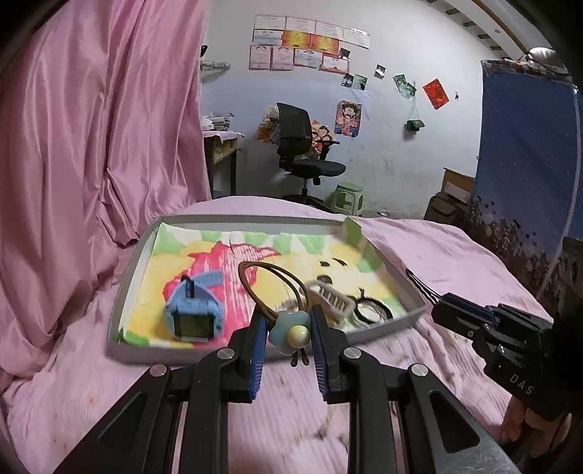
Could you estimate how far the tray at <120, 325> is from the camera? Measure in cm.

15.6

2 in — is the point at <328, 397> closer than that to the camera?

no

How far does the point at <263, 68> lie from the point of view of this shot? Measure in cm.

151.8

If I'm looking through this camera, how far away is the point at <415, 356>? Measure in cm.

20.7

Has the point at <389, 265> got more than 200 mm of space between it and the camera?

yes

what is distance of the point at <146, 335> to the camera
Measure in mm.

174

